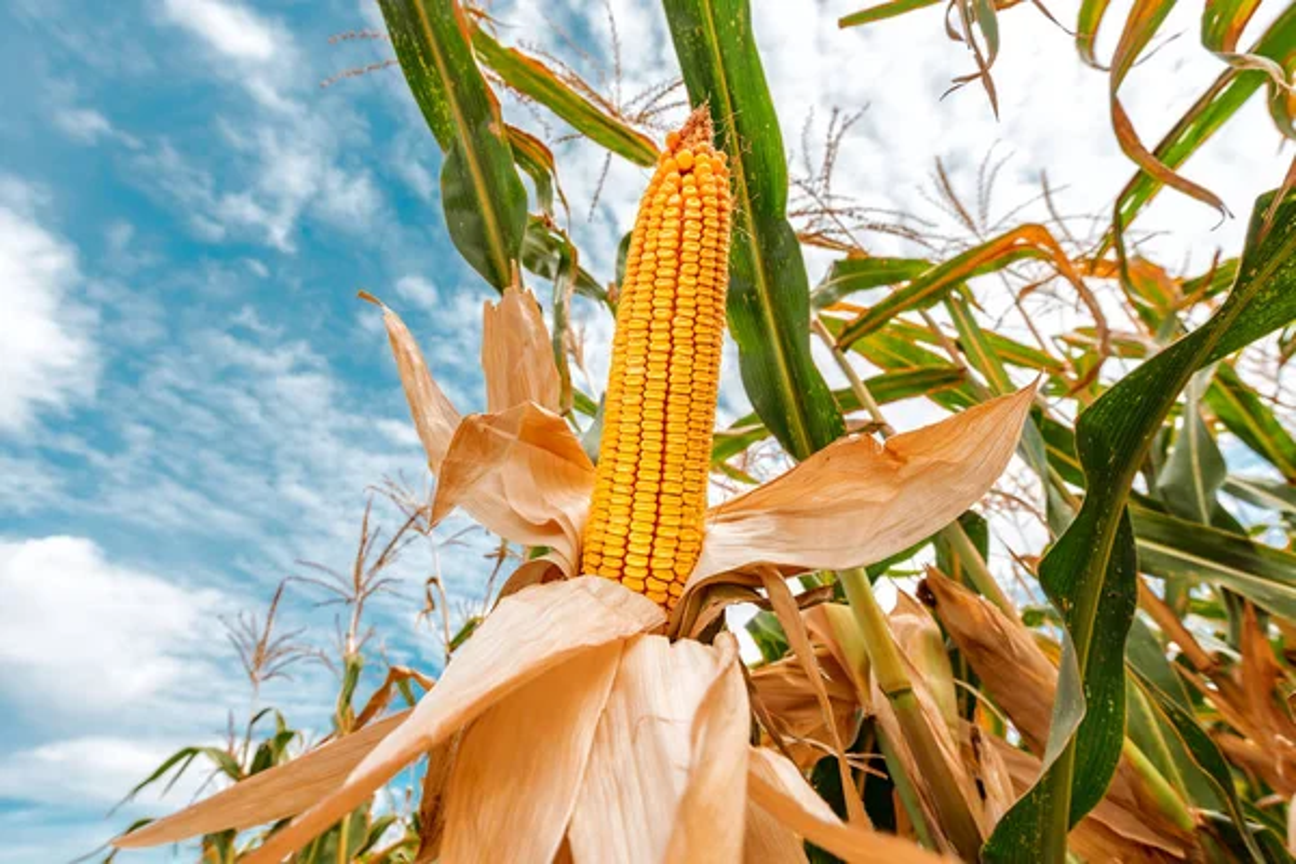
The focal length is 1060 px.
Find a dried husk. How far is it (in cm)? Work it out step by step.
Position in the image: (446, 709)
Edges: (122, 843), (631, 592)
Apparent size = sqrt((631 - 122)^2 + (843 - 592)^2) = 568 px
Physical size ≈ 18.3 cm
Distance from the camera = focal length * physical size / apparent size = 1060 * 18.3 / 568 = 34.2 cm
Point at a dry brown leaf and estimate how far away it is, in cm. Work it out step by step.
Position in the image: (867, 495)
Edges: (690, 582), (1018, 435)
Apparent size = sqrt((1018 - 690)^2 + (582 - 435)^2) = 359 px
Physical size ≈ 14.1 cm
Distance from the camera = focal length * physical size / apparent size = 1060 * 14.1 / 359 = 41.6 cm
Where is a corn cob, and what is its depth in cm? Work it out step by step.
Position in the image: (664, 376)
Edges: (638, 588), (703, 109)
Apparent size = sqrt((703 - 638)^2 + (588 - 109)^2) = 483 px
Physical size ≈ 19.8 cm
Distance from the camera = focal length * physical size / apparent size = 1060 * 19.8 / 483 = 43.5 cm
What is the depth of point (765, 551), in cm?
42.2
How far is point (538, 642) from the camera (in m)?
0.345
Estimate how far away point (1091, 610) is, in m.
0.416
